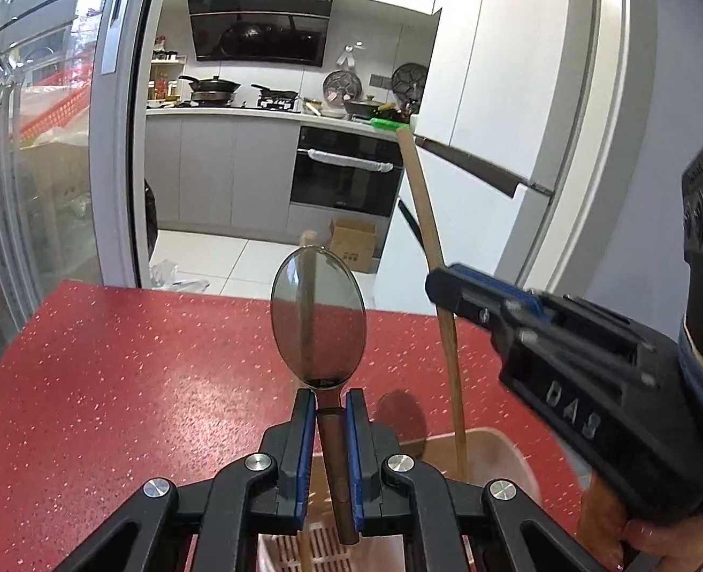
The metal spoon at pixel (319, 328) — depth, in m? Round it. approximately 0.11 m
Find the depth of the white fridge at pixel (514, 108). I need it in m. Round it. approximately 0.54 m
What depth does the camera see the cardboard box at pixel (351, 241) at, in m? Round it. approximately 1.78 m
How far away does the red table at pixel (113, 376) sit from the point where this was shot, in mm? approximately 297 mm
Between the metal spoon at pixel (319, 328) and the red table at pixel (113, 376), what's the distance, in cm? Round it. approximately 34 cm
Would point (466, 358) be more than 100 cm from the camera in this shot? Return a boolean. false
